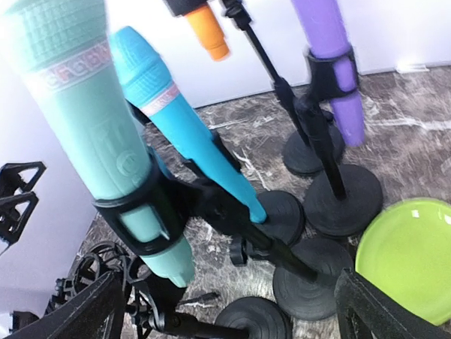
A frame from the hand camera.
Input: Picture this frame reflected across its horizontal center line. On which side of the mic seen at (52, 19), left or right, does the microphone seen at (203, 22) land?
A. right B. left
Output: A
Input: If the microphone seen at (203, 22) started tipping sideways toward the mic seen at (52, 19), which side of the microphone seen at (203, 22), right or left as the camera sees it, would need a brace?
A. right B. left
Output: B
Input: Advising a photographer using on-camera flash on two matching objects: which risks being underexposed, the microphone seen at (203, 22) or the mic seen at (52, 19)?
A. the mic B. the microphone
Output: B
